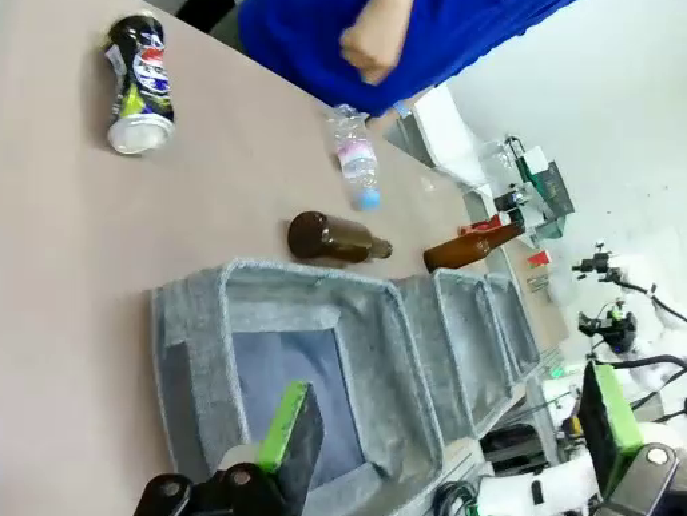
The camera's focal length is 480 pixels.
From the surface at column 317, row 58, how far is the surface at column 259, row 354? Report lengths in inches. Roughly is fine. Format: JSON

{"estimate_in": 22}

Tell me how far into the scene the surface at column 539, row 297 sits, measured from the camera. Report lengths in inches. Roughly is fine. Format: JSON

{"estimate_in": 96}

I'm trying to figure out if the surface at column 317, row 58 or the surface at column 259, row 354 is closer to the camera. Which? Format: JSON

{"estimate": "surface at column 259, row 354"}

